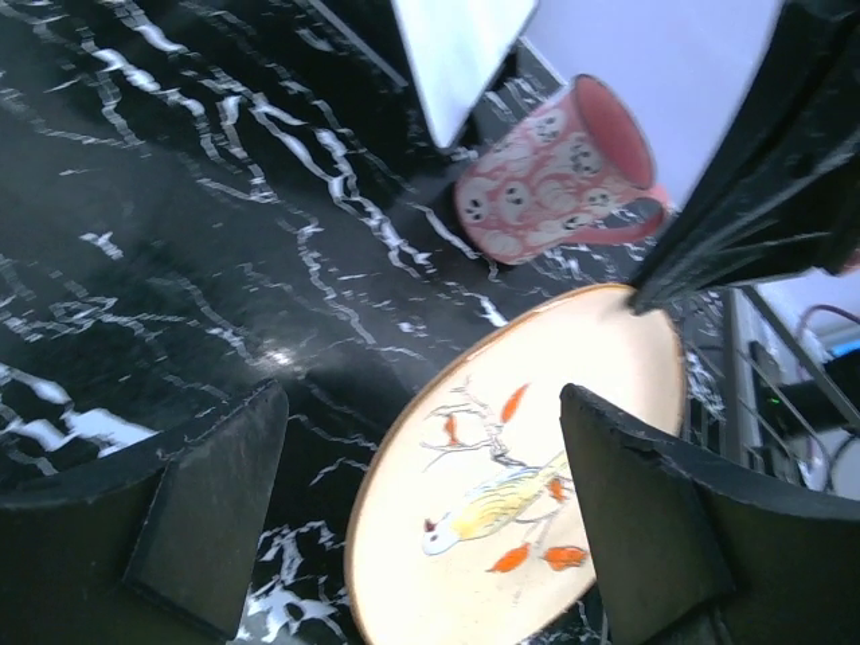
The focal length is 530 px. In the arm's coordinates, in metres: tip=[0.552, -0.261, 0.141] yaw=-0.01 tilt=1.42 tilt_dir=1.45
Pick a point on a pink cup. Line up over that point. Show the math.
Pink cup: pixel (578, 160)
Spot straight below the gripper: (264, 477)
Error right in the picture ≈ 0.124 m
Error up in the picture ≈ 0.189 m
Picture right, in the arm's axes = (cos(yaw), sin(yaw)) = (cos(-0.01), sin(-0.01)) = (1.000, -0.010)
Picture up, in the arm's axes = (-sin(yaw), cos(yaw)) = (0.010, 1.000)
Move = error right × picture right + error up × picture up = 0.124 × (1.000, -0.010) + 0.189 × (0.010, 1.000) = (0.126, 0.188) m
Target = tip + move = (0.552, -0.261) + (0.126, 0.188) = (0.678, -0.073) m
Distance to move = √(0.126² + 0.188²) = 0.226 m
Lined up to begin with (within 0.02 m)? 0.226 ≥ 0.02, so no
